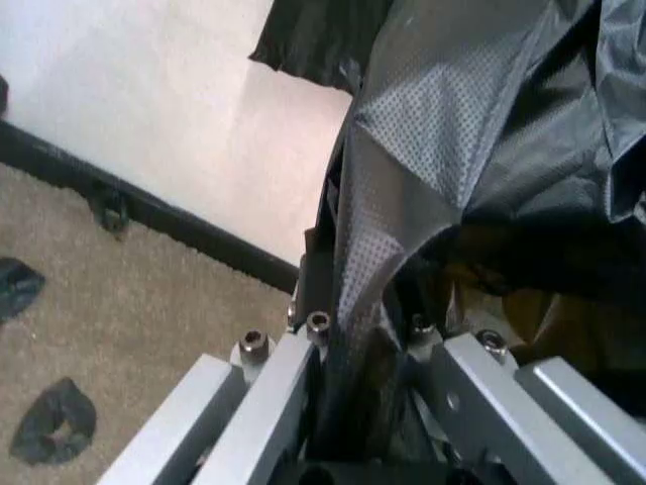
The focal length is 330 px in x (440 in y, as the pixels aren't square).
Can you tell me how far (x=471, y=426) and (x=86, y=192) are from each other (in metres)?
0.499

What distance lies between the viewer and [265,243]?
50.2 centimetres

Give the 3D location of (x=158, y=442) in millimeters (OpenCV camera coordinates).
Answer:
(-32, 29, 63)

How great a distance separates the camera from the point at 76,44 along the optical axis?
0.320 meters

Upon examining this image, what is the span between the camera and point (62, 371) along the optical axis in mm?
351

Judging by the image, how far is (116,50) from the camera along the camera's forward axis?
32.2 cm

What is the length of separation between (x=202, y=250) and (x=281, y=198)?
15.0 centimetres

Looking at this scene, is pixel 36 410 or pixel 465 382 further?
pixel 36 410

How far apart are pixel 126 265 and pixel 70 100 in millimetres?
160

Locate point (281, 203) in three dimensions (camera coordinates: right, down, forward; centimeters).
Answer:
(-5.7, -4.1, 44.9)

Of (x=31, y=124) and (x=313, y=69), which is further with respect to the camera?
(x=31, y=124)

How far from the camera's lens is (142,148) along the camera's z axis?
0.397m

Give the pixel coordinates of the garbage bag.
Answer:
[424,151]

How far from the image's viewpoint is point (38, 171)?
405mm

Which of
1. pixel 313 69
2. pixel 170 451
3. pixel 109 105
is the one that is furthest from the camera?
pixel 109 105

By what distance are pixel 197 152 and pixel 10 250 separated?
0.729 ft

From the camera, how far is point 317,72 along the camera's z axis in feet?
0.932

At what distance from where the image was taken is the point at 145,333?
0.414 metres
